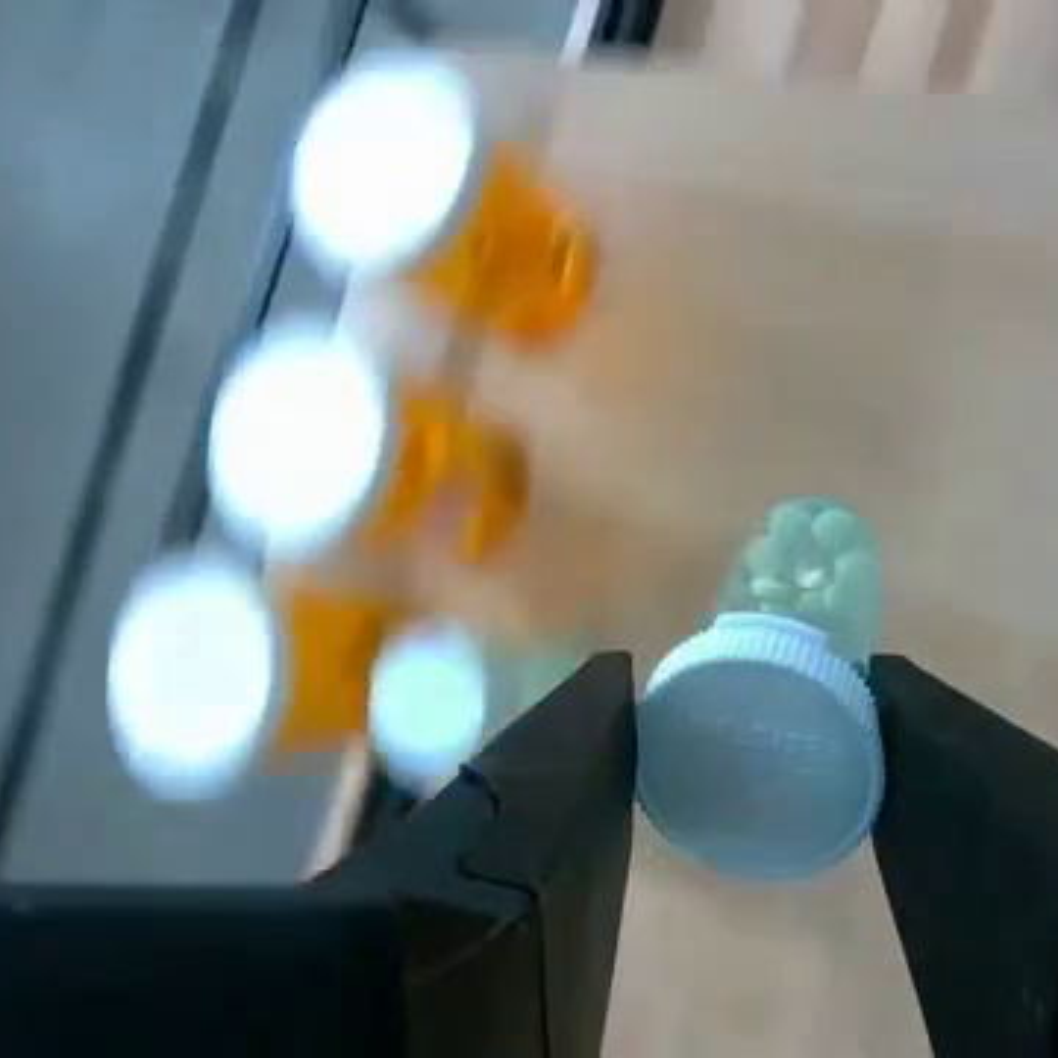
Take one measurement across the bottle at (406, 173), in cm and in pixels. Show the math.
True span ≈ 7.4 cm
Endpoints: (304, 133), (596, 249)
Span in the image = √((596 - 304)² + (249 - 133)²) = 314 px
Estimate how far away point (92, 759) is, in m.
1.639
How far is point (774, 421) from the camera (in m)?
0.222
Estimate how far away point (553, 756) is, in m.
0.077
